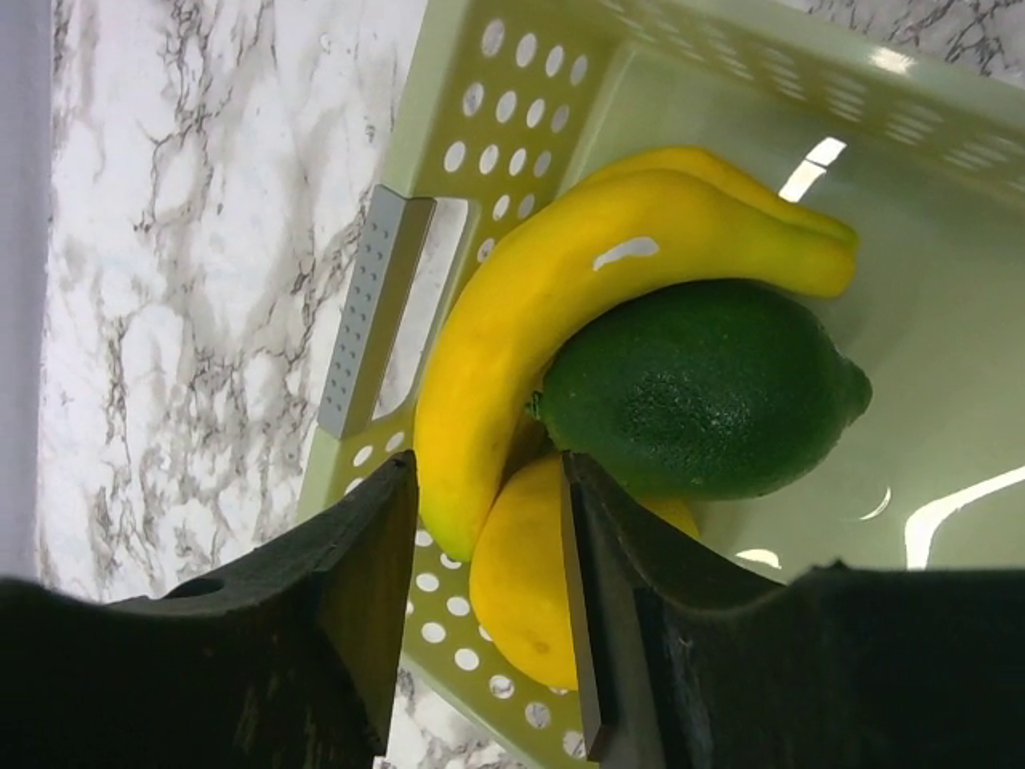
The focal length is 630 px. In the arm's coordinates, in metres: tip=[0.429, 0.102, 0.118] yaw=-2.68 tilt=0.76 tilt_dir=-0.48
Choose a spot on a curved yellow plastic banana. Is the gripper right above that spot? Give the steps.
Curved yellow plastic banana: pixel (635, 233)
Going straight down, the gripper lands at: (561, 425)
Gap right in the picture ≈ 0.023 m
Gap up in the picture ≈ 0.053 m
Picture right, in the arm's axes = (cos(yaw), sin(yaw)) = (cos(-2.68), sin(-2.68)) = (-0.895, -0.445)
Picture up, in the arm's axes = (-sin(yaw), cos(yaw)) = (0.445, -0.895)
Move = gap right * picture right + gap up * picture up = 0.023 * (-0.895, -0.445) + 0.053 * (0.445, -0.895) = (0.003, -0.058) m
Goal = tip + move = (0.429, 0.102) + (0.003, -0.058) = (0.432, 0.044) m
Distance to move = sqrt(0.003^2 + (-0.058)^2) = 0.058 m
Lined up (within 0.02 m)? 0.058 >= 0.02, so no
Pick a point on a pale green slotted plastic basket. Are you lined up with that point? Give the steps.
Pale green slotted plastic basket: pixel (532, 92)
Going straight down, the gripper lands at: (561, 425)
Gap right in the picture ≈ -0.016 m
Gap up in the picture ≈ 0.092 m
Picture right, in the arm's axes = (cos(yaw), sin(yaw)) = (cos(-2.68), sin(-2.68)) = (-0.895, -0.445)
Picture up, in the arm's axes = (-sin(yaw), cos(yaw)) = (0.445, -0.895)
Move = gap right * picture right + gap up * picture up = -0.016 * (-0.895, -0.445) + 0.092 * (0.445, -0.895) = (0.055, -0.075) m
Goal = tip + move = (0.429, 0.102) + (0.055, -0.075) = (0.484, 0.027) m
Distance to move = sqrt(0.055^2 + (-0.075)^2) = 0.093 m
Lined up (within 0.02 m)? 0.093 >= 0.02, so no
